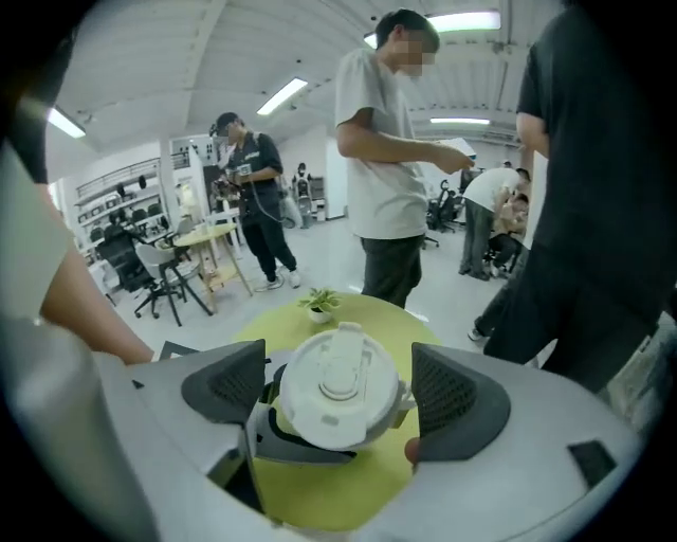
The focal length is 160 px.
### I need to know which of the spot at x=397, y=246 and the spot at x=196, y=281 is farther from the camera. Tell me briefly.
I think the spot at x=196, y=281.

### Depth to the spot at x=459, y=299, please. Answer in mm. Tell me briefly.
Somewhere near 1414 mm.

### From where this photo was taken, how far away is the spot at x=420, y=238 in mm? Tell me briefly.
The depth is 490 mm.

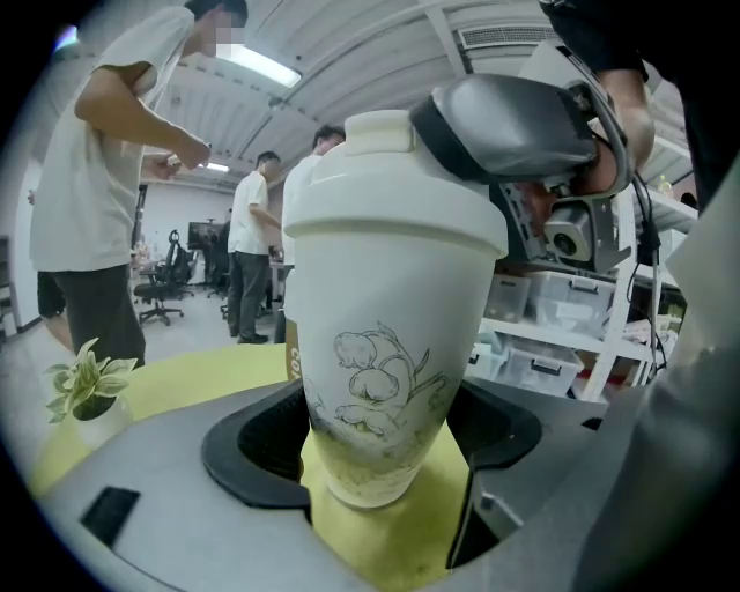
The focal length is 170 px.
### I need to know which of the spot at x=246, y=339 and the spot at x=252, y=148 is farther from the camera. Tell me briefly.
I think the spot at x=252, y=148.

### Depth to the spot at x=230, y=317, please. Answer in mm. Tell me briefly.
Somewhere near 1554 mm.

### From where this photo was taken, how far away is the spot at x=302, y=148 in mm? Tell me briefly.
The depth is 2591 mm.

